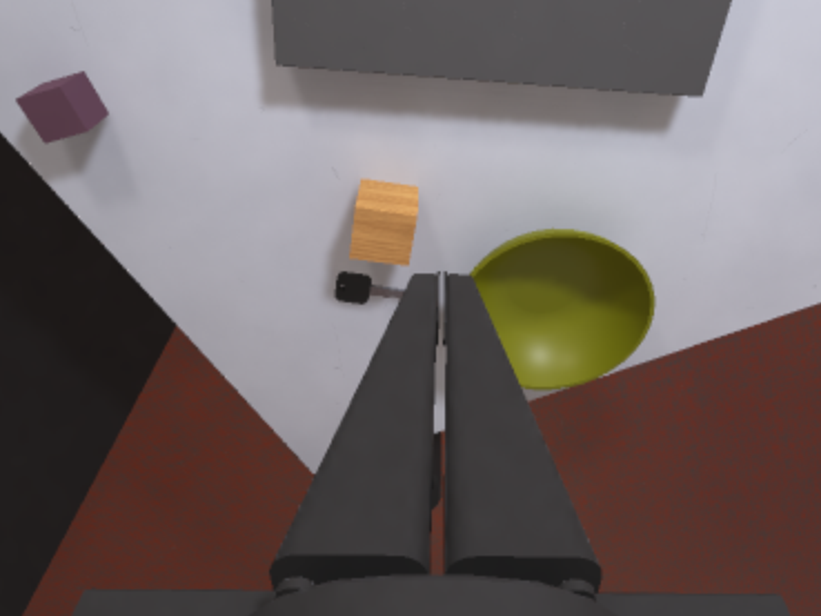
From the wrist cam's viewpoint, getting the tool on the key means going down.
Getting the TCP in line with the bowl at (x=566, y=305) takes 8.8 cm to the right and 18.5 cm down.
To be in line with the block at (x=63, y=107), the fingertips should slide 21.4 cm to the left.
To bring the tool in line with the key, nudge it left.
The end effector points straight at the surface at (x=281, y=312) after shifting 12.4 cm to the left and 18.9 cm down.
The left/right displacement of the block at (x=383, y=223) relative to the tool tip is 3.9 cm to the left.
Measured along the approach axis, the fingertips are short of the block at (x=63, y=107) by 19.6 cm.
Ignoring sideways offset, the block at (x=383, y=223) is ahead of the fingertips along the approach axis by 19.2 cm.
